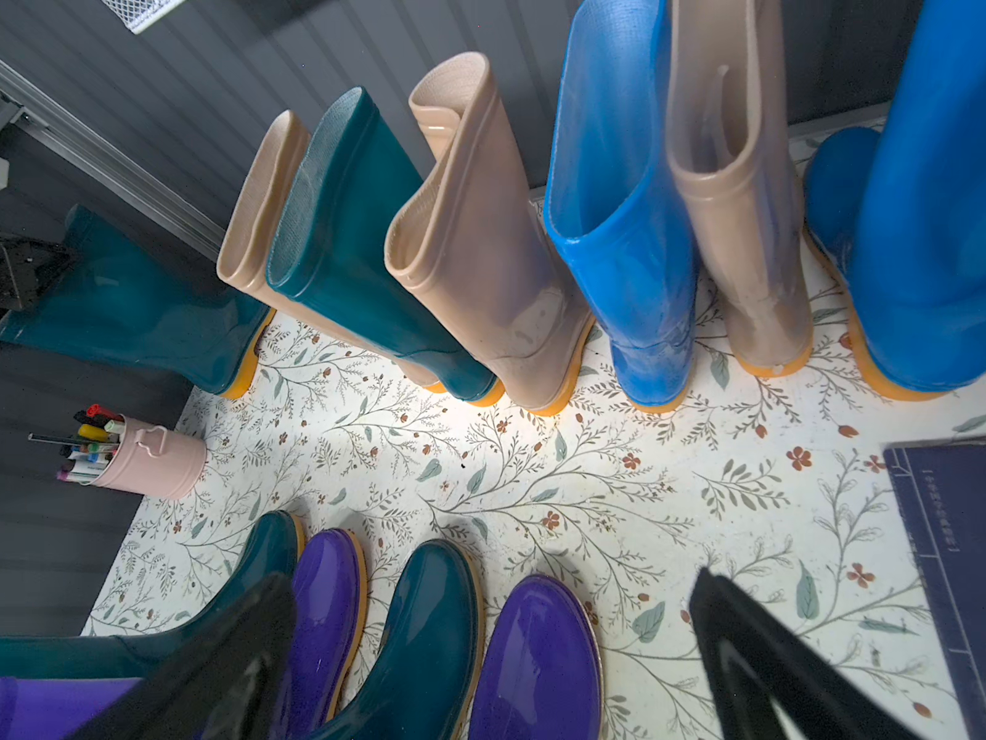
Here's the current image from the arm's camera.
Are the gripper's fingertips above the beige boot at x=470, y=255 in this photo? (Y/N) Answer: N
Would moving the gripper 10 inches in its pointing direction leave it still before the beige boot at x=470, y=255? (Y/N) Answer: N
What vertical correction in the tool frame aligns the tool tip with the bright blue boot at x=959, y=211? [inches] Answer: Up: 2 inches
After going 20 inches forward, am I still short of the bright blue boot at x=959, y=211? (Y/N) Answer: N
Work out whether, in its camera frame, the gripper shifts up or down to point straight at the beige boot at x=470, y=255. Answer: Up
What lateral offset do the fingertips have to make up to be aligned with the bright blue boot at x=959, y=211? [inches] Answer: Right: 10 inches
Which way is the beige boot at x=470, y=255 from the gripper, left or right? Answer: Left
